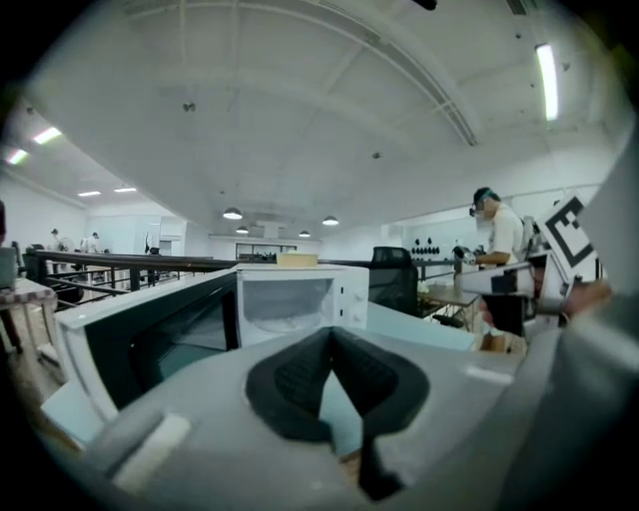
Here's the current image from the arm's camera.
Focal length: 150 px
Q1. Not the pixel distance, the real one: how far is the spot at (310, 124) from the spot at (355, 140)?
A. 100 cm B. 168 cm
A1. A

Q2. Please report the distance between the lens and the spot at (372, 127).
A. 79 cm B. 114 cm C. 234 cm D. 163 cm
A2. C

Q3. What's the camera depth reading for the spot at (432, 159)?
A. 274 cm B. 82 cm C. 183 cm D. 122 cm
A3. A

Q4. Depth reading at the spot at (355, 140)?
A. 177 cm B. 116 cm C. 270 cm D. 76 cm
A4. C

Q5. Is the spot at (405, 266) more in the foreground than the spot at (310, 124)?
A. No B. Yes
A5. B

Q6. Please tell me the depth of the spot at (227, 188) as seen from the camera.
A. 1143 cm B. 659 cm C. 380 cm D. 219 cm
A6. C

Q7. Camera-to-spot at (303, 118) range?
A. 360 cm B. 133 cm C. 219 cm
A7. C

